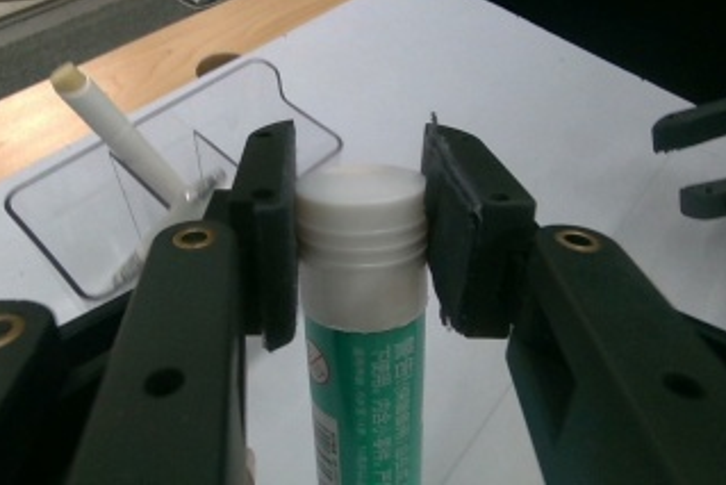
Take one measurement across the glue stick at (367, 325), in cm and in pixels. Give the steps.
Physical span ~ 2.4 cm
Edges: (306, 327), (422, 324)
Span in the image = sqrt((422 - 306)**2 + (327 - 324)**2) = 116 px
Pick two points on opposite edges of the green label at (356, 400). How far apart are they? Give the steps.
Physical span ~ 2.3 cm
Edges: (312, 400), (422, 400)
Span in the image = 422 - 312 = 110 px
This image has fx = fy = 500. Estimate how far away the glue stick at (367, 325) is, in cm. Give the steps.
Depth = focal length * physical span / span in the image = 500 * 2.4 / 116 = 10.3 cm
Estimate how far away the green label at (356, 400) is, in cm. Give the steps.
Depth = focal length * physical span / span in the image = 500 * 2.3 / 110 = 10.5 cm
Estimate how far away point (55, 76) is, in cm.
17.2
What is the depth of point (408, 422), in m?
0.104
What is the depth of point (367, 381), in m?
0.100
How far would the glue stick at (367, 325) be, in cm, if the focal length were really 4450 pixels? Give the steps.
Depth = focal length * physical span / span in the image = 4450 * 2.4 / 116 = 92.1 cm
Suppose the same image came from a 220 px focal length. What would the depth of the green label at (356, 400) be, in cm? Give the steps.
Depth = focal length * physical span / span in the image = 220 * 2.3 / 110 = 4.6 cm
